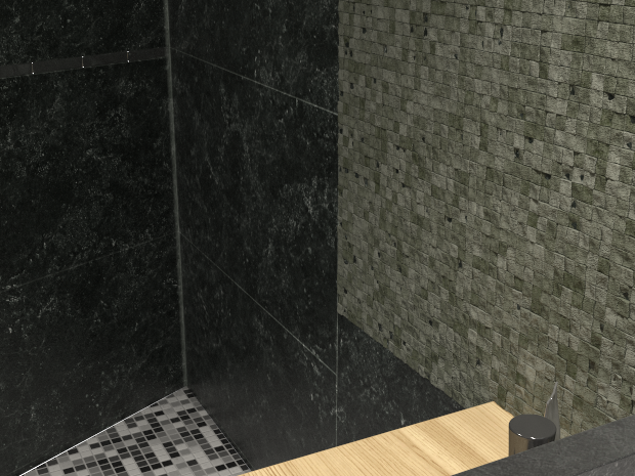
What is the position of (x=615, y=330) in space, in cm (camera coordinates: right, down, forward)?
(37, 12, 109)

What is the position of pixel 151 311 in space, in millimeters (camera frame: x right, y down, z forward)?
(-493, 220, 2738)

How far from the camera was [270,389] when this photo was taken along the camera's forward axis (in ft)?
7.35

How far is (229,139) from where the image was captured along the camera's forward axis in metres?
2.25

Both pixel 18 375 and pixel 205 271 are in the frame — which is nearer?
pixel 18 375

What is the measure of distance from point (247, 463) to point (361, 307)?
0.95 metres

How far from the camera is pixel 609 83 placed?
1.04 m

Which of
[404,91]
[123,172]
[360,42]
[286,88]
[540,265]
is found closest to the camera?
[540,265]

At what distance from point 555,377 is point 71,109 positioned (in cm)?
158

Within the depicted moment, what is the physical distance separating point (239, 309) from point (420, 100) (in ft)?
3.58

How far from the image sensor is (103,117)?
2.45 m

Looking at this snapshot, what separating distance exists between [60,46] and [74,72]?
7cm

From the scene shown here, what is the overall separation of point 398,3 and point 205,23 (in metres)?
0.95

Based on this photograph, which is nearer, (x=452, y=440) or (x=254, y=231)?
(x=452, y=440)

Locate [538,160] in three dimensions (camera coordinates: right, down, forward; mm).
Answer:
(296, -105, 1179)

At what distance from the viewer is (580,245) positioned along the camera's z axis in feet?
3.71

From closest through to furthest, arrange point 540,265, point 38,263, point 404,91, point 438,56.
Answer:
point 540,265 < point 438,56 < point 404,91 < point 38,263

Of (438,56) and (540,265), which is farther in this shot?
(438,56)

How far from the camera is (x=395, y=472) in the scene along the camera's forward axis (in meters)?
1.19

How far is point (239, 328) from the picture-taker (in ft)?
7.83

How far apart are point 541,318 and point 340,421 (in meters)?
0.77

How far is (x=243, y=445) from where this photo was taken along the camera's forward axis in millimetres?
2499

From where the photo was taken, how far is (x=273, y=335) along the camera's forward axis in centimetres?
217
